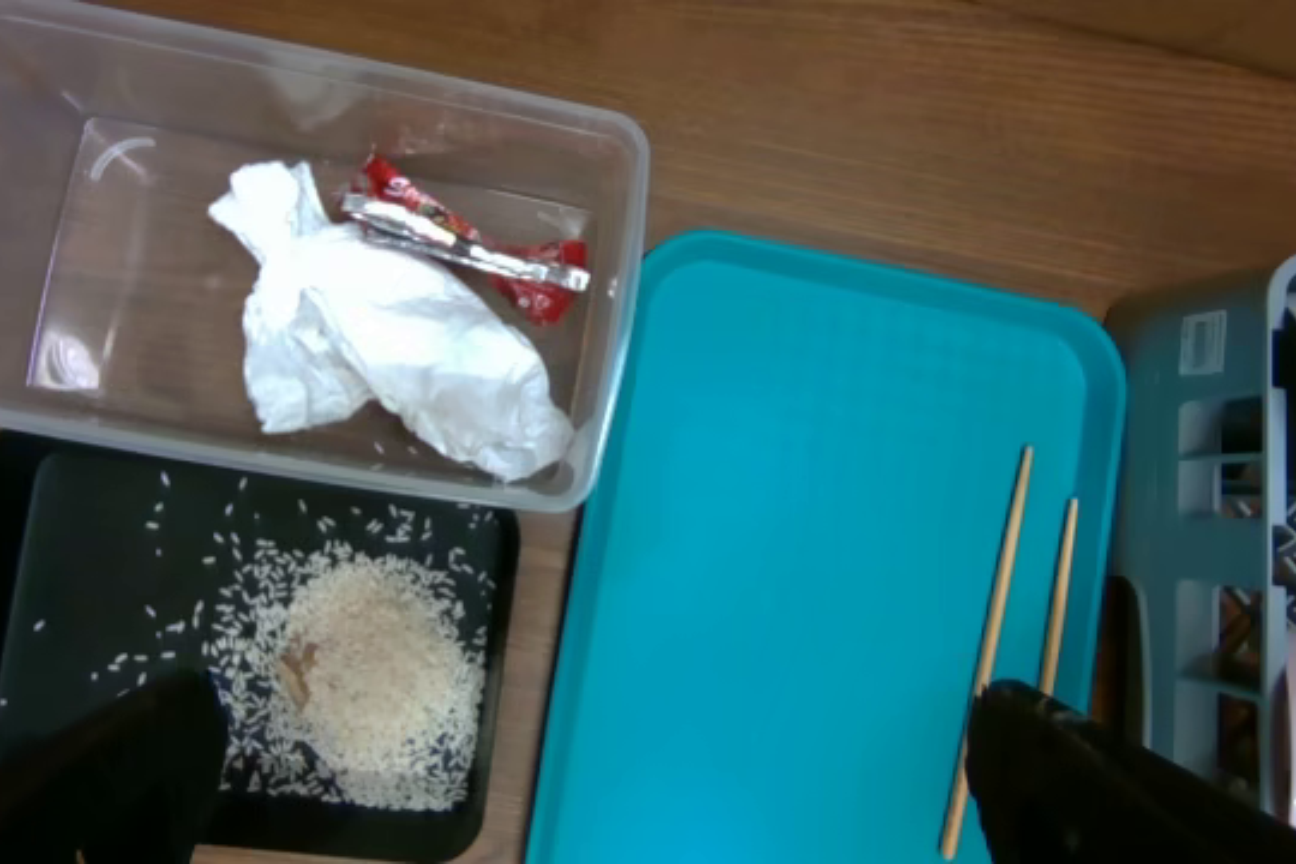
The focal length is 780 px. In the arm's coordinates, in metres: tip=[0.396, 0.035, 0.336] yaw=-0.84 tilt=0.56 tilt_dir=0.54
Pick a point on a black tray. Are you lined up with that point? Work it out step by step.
Black tray: pixel (56, 562)
Where the gripper would land: (526, 549)
Offset right in the image: about -0.246 m
Offset up in the image: about -0.009 m
Image right, in the arm's axes = (cos(yaw), sin(yaw)) = (cos(-0.84), sin(-0.84)) = (0.667, -0.745)
Image up, in the arm's axes = (-sin(yaw), cos(yaw)) = (0.745, 0.667)
Move = offset right * image right + offset up * image up = -0.246 * (0.667, -0.745) + (-0.009) * (0.745, 0.667) = (-0.171, 0.177) m
Goal = tip + move = (0.396, 0.035) + (-0.171, 0.177) = (0.225, 0.212) m
Length of the move = sqrt((-0.171)^2 + 0.177^2) = 0.246 m
Lined up (within 0.02 m)? 0.246 >= 0.02, so no
